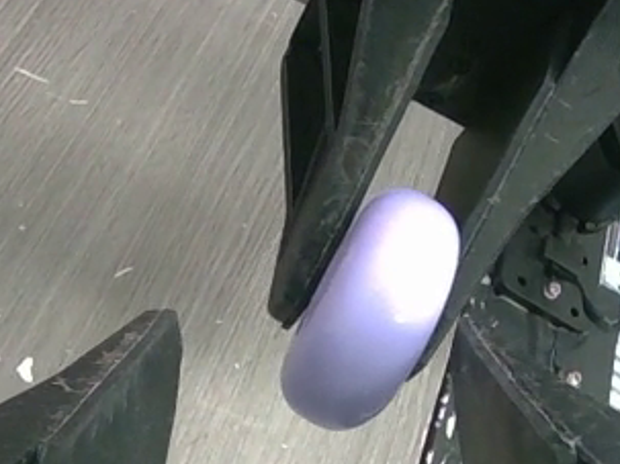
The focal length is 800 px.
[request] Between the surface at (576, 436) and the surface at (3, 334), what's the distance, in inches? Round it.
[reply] Estimated: 12 inches.
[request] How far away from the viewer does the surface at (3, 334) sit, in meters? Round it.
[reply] The camera is 0.35 meters from the surface at (3, 334).
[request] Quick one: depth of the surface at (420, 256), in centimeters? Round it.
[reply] About 14 centimeters.
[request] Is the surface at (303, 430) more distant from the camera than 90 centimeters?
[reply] no
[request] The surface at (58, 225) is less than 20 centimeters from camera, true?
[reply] no
